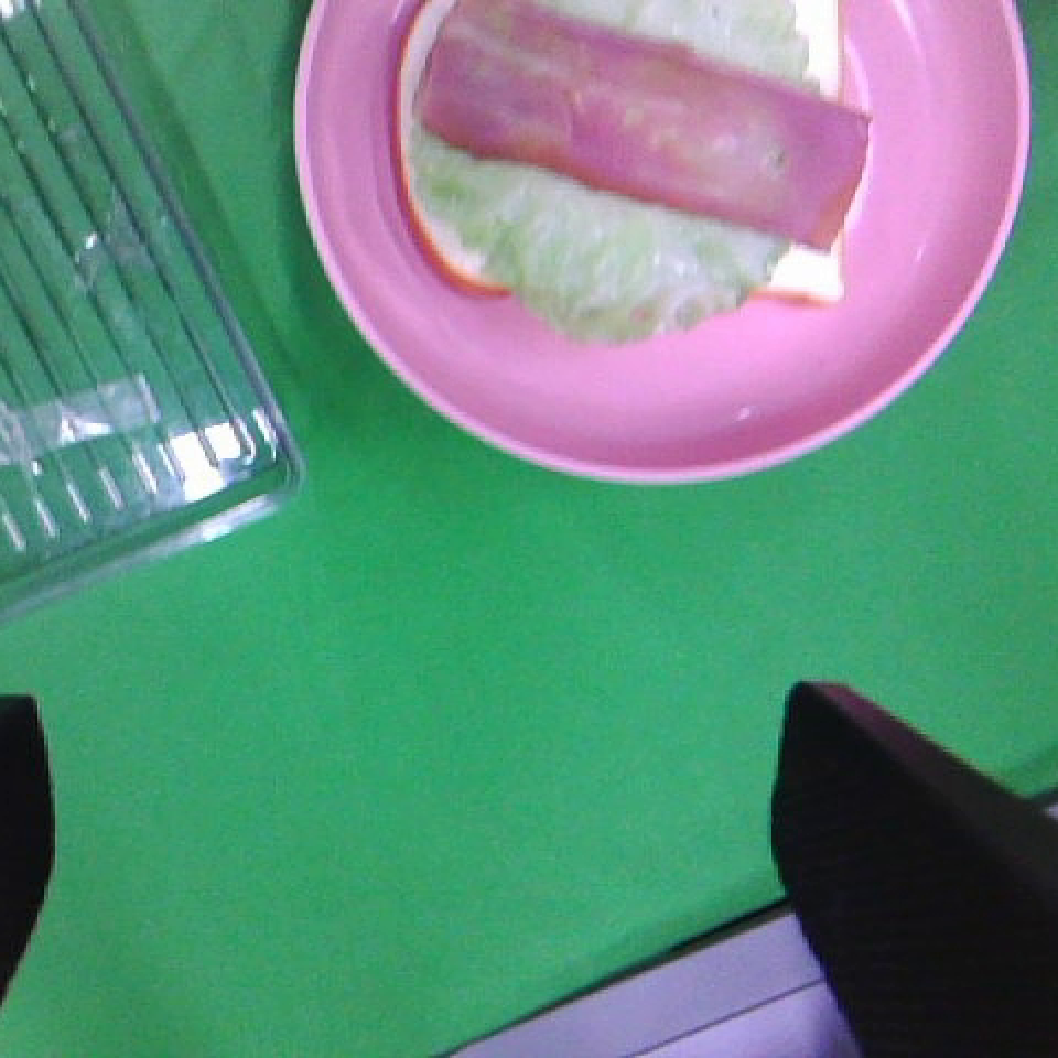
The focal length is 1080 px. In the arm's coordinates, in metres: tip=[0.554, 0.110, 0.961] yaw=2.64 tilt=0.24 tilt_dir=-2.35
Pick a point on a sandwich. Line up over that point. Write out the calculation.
Sandwich: at (631, 166)
Spot straight below the gripper: (347, 481)
Offset right in the image ≈ 0.078 m
Offset up in the image ≈ 0.095 m
Image right, in the arm's axes = (cos(yaw), sin(yaw)) = (cos(2.64), sin(2.64)) = (-0.877, 0.481)
Image up, in the arm's axes = (-sin(yaw), cos(yaw)) = (-0.481, -0.877)
Move = offset right · image right + offset up · image up = 0.078 · (-0.877, 0.481) + 0.095 · (-0.481, -0.877) = (-0.114, -0.046) m
Target = tip + move = (0.554, 0.110) + (-0.114, -0.046) = (0.440, 0.064) m
Distance to move = √((-0.114)² + (-0.046)²) = 0.123 m
Lined up before moving (within 0.02 m)? 0.123 ≥ 0.02, so no
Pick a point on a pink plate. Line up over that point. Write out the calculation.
Pink plate: at (770, 380)
Spot straight below the gripper: (347, 481)
Offset right in the image ≈ 0.131 m
Offset up in the image ≈ 0.035 m
Image right, in the arm's axes = (cos(yaw), sin(yaw)) = (cos(2.64), sin(2.64)) = (-0.877, 0.481)
Image up, in the arm's axes = (-sin(yaw), cos(yaw)) = (-0.481, -0.877)
Move = offset right · image right + offset up · image up = 0.131 · (-0.877, 0.481) + 0.035 · (-0.481, -0.877) = (-0.132, 0.032) m
Target = tip + move = (0.554, 0.110) + (-0.132, 0.032) = (0.422, 0.142) m
Distance to move = √((-0.132)² + 0.032²) = 0.136 m
Lined up before moving (within 0.02 m)? 0.136 ≥ 0.02, so no
